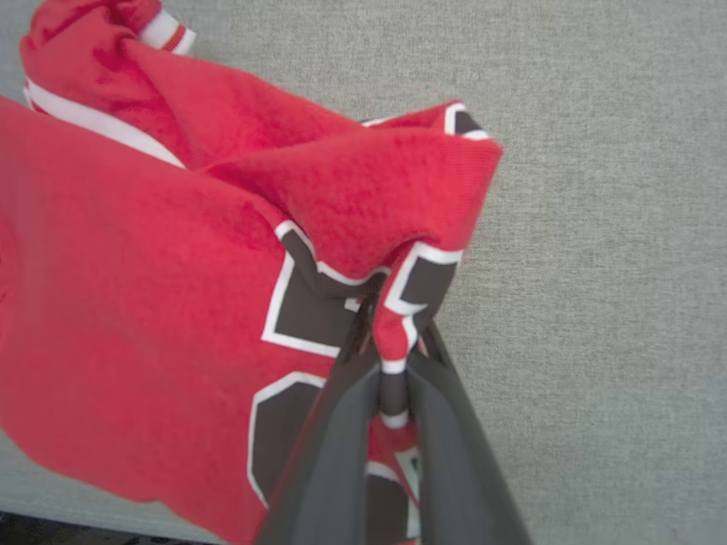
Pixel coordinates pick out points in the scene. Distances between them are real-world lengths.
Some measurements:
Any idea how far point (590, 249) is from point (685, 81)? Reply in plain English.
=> 89 mm or so.
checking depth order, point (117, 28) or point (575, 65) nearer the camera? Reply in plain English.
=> That's point (117, 28).
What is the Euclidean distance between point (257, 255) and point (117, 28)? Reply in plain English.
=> About 97 mm.
